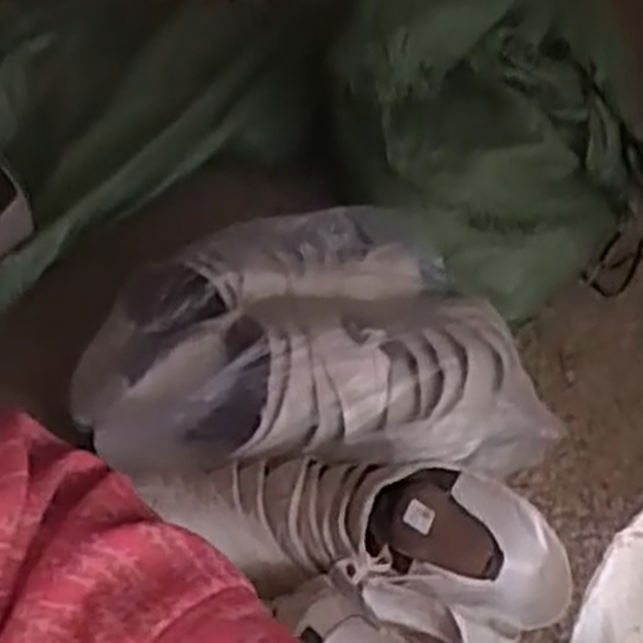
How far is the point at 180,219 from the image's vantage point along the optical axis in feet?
4.10

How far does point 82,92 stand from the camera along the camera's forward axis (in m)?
1.21

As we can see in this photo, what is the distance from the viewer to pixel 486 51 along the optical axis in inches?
42.90

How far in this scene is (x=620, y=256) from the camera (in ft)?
3.98

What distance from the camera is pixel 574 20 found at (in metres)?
1.23

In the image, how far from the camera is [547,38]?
1142 millimetres

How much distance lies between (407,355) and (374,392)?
2.17 inches

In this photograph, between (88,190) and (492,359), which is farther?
(88,190)

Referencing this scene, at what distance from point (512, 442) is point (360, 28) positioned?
0.48 m

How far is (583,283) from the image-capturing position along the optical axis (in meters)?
1.16

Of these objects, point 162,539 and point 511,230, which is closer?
point 162,539

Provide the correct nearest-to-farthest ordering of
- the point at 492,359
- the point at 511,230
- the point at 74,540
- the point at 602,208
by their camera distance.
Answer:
the point at 74,540 < the point at 492,359 < the point at 511,230 < the point at 602,208

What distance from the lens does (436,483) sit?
874mm

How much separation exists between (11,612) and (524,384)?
0.78 metres

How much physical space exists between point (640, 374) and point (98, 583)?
981mm

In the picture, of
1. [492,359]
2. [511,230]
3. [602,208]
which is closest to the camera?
[492,359]

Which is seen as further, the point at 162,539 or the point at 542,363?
the point at 542,363

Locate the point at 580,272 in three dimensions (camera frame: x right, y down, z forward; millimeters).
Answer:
(311, -58, 1152)

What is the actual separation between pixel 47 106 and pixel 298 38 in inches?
12.99

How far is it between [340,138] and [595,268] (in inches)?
13.71

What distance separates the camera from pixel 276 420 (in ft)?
2.97

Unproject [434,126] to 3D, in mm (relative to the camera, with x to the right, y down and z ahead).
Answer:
(127, -220, 1088)

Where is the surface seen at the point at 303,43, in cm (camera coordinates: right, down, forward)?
(-2.1, -33.0, 115.2)
